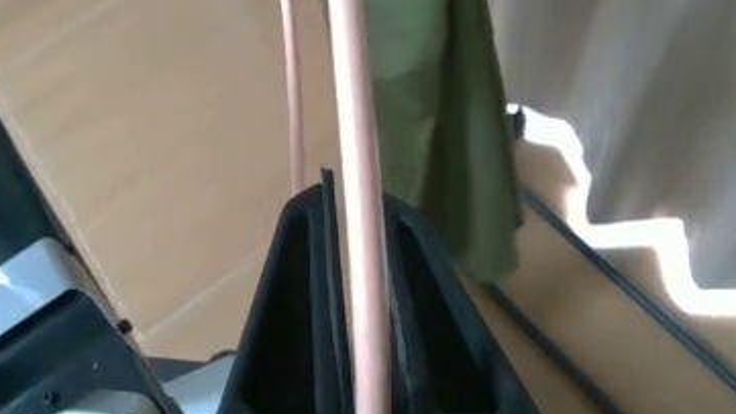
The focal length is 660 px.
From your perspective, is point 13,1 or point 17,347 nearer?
point 17,347

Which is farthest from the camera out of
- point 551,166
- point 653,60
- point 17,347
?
point 551,166

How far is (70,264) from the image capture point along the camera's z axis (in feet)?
1.458

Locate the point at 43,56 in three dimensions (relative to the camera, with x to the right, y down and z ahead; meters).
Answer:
(-0.764, -0.357, 1.509)

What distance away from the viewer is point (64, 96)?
144.2cm

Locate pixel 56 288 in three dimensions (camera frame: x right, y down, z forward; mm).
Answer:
(-210, 55, 426)

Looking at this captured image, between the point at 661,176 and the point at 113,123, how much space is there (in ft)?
3.450

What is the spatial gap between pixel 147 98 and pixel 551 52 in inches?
32.73

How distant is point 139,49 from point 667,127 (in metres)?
1.084

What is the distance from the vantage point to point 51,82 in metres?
1.467

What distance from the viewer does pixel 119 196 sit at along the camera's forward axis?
1300 millimetres

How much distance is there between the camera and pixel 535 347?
1038 mm

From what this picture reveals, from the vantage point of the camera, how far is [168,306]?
117.0cm

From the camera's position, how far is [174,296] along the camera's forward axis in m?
1.177

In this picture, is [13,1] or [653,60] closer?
[653,60]

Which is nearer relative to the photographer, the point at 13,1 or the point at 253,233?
the point at 253,233

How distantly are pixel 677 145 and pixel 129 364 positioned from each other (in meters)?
0.812

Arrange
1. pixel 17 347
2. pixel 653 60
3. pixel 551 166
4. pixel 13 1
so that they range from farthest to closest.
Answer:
pixel 13 1 > pixel 551 166 > pixel 653 60 > pixel 17 347

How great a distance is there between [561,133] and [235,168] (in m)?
0.598

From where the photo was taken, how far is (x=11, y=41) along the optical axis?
5.075 feet

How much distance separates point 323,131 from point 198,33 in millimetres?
409

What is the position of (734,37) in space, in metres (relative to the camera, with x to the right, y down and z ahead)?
(0.399, -0.184, 0.774)

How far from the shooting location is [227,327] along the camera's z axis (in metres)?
1.136
